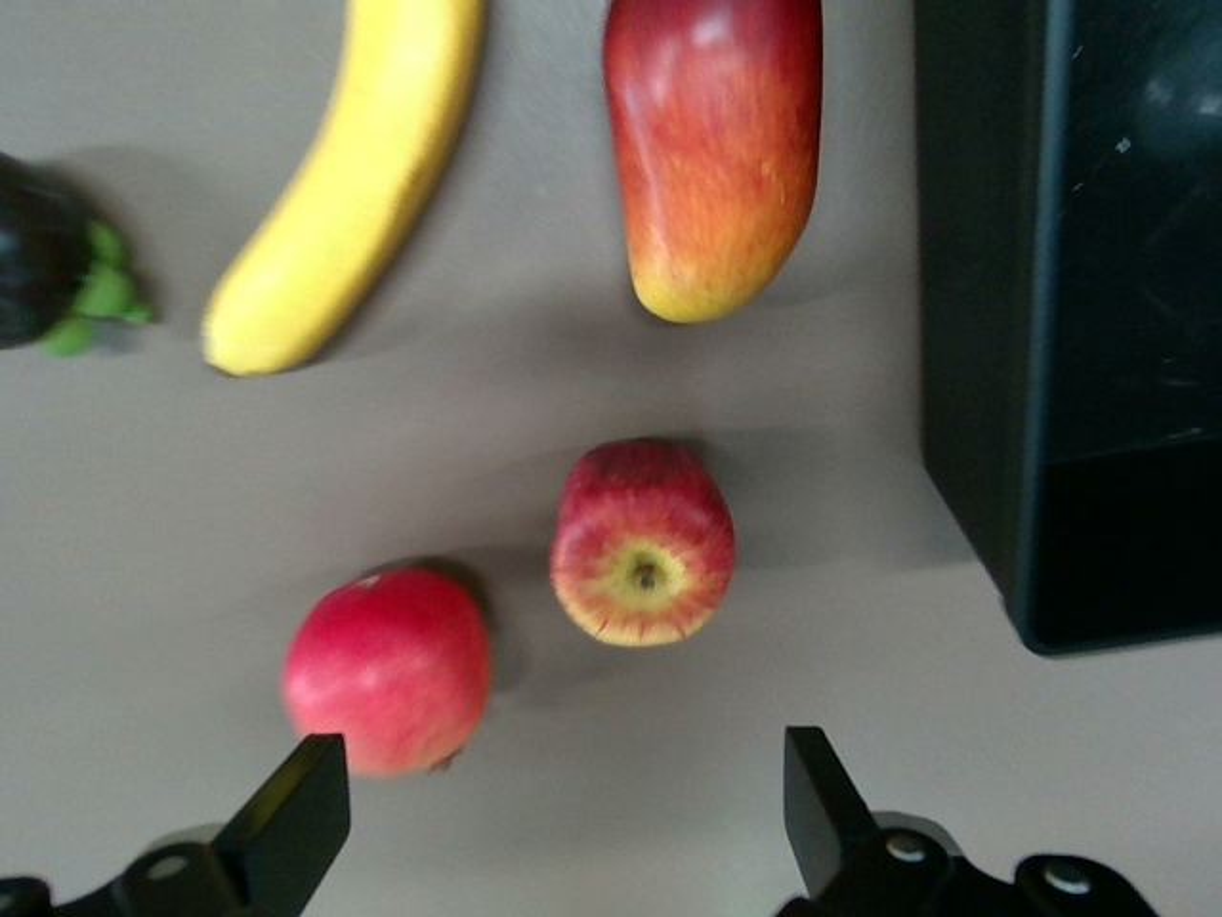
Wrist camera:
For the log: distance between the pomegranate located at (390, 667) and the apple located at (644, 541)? about 105 millimetres
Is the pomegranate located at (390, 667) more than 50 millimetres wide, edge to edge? yep
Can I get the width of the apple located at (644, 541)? about 62 millimetres
